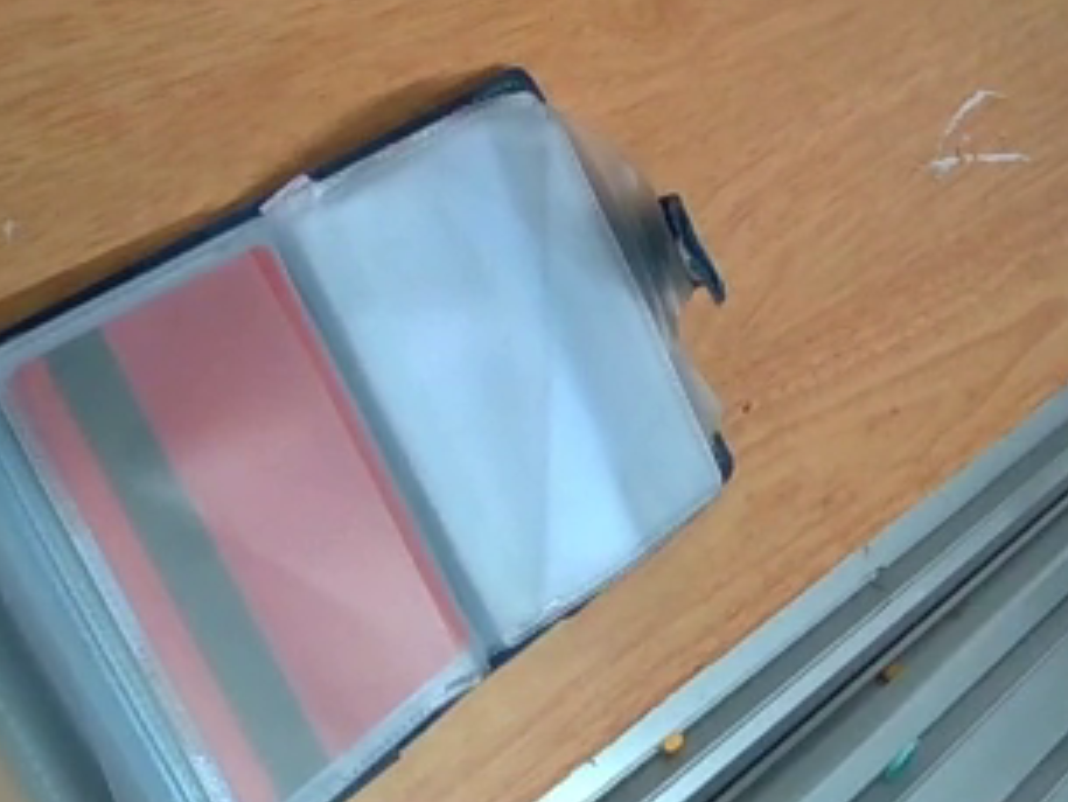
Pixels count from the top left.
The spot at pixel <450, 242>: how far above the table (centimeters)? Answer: 1.5
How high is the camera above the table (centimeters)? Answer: 23.9
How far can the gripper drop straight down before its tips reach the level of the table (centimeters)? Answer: 15.6
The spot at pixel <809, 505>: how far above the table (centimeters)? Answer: 0.0
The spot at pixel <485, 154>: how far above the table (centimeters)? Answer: 1.8
